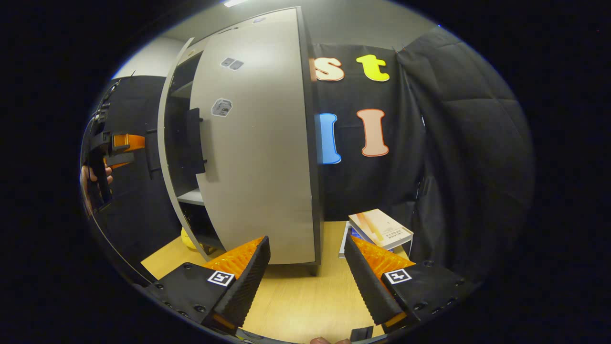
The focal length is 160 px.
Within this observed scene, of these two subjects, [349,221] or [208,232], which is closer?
[208,232]

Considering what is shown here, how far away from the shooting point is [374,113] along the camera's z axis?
70.6 cm

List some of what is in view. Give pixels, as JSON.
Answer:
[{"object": "bench", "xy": [306, 296]}]

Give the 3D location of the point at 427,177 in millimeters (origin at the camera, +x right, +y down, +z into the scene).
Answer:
(686, 17, 659)

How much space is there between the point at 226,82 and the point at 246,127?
12.4cm

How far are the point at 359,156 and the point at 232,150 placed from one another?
65.2 centimetres

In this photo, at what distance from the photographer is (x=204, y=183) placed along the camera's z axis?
10.95 inches

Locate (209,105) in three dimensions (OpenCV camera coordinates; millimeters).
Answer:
(-193, -157, 228)

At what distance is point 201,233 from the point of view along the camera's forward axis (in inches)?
17.75

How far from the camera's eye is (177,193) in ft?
1.324

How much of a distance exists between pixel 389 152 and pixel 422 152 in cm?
20.4

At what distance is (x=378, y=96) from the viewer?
26.89 inches

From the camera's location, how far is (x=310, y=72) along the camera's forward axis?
0.240 metres

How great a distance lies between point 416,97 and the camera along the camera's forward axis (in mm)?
588

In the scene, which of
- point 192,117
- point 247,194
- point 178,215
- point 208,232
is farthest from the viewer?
point 208,232

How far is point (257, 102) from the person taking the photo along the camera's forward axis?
0.243 metres

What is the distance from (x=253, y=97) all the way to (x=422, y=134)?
2.770 feet

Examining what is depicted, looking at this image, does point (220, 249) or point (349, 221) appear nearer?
point (220, 249)
